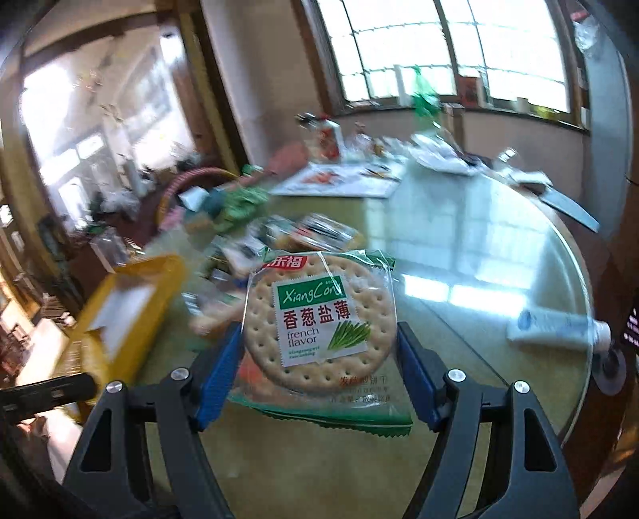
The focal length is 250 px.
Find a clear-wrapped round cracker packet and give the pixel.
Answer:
(320, 319)

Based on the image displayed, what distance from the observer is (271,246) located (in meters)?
0.356

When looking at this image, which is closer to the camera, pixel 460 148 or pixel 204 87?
pixel 460 148

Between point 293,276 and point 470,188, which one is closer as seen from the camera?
point 293,276

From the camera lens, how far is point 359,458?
0.159m

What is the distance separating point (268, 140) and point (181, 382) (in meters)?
2.082

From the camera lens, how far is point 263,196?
23.33 inches

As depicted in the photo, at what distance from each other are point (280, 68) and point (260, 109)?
40.8 centimetres

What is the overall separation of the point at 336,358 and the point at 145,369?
335 mm

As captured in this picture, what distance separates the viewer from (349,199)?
0.495 metres

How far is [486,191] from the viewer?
41.1cm

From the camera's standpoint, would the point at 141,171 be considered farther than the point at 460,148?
Yes

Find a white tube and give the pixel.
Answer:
(559, 329)

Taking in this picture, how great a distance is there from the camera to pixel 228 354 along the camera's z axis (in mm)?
86

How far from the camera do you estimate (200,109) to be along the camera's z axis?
4.488 feet

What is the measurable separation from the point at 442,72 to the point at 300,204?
1.430 meters

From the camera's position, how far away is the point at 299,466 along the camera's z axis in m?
0.161

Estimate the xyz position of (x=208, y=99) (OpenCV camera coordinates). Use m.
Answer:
(-0.806, -1.228, 1.397)

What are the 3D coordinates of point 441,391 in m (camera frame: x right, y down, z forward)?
(0.040, 0.041, 0.064)
